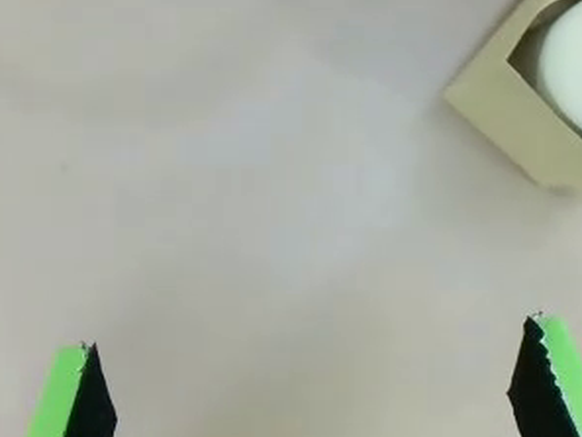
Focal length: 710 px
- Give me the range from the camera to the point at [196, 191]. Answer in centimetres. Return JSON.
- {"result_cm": 38.3}
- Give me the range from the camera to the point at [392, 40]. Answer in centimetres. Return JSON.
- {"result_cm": 39.6}
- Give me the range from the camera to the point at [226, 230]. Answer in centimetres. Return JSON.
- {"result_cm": 38.4}
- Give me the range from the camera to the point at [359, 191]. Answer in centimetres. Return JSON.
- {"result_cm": 39.2}
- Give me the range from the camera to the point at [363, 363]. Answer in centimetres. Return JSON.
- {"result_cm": 39.1}
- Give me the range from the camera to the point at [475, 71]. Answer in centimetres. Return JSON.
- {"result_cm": 36.4}
